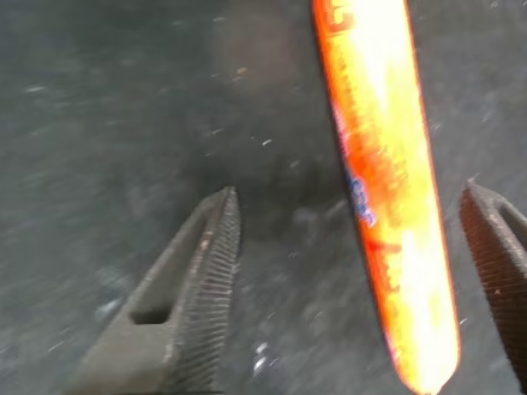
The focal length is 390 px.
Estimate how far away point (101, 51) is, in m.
0.099
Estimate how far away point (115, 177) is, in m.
0.105
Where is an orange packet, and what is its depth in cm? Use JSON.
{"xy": [364, 25], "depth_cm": 11.2}
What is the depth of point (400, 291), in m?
0.141
